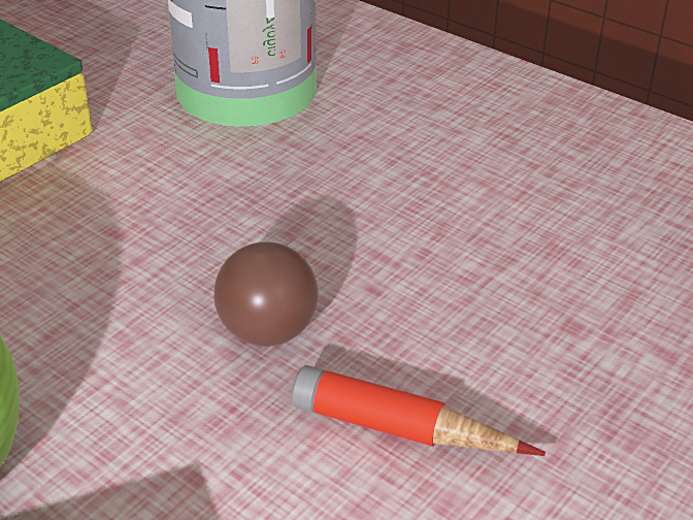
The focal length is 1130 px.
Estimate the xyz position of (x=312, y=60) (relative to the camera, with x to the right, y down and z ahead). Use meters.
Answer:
(-0.016, -0.094, 0.532)

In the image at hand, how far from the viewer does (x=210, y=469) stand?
36.6 cm

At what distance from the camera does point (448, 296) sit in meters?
0.43

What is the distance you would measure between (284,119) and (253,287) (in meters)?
0.16

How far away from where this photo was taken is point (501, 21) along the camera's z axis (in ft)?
2.51

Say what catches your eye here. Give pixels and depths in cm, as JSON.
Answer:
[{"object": "marker", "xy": [397, 413], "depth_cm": 36.8}, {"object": "ball", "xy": [265, 294], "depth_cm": 38.6}]

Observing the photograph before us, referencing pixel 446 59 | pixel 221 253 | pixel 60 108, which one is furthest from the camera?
pixel 446 59

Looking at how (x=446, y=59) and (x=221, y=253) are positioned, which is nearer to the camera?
(x=221, y=253)

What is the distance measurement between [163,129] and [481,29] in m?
0.33

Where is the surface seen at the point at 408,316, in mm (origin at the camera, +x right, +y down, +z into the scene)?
(23, 21, 424)

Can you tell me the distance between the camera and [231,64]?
0.51 meters

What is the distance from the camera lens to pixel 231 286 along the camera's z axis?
39.0 cm

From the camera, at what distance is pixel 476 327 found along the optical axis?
16.52 inches

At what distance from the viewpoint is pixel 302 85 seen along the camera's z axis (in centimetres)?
52.9

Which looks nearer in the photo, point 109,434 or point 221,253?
point 109,434

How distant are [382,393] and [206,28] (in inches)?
8.08

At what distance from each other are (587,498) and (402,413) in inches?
2.52

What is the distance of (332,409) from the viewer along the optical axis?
375mm
